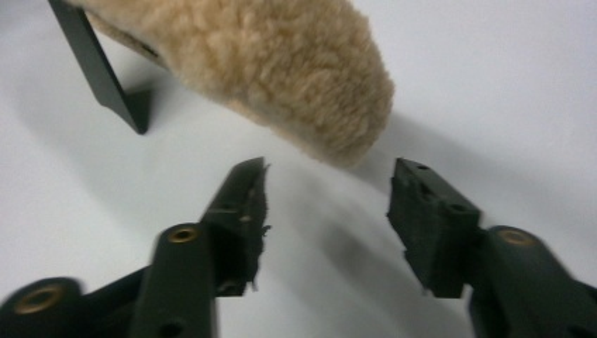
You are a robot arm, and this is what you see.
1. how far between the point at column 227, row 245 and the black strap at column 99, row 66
My estimate is 14.8 centimeters.
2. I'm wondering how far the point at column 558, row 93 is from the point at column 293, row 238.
Straight line: 14.1 centimeters.
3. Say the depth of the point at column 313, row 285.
Close to 13.0 centimeters.
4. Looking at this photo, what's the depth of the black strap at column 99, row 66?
That's 16.4 centimeters.
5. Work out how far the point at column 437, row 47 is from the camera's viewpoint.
16.6 centimeters or so.
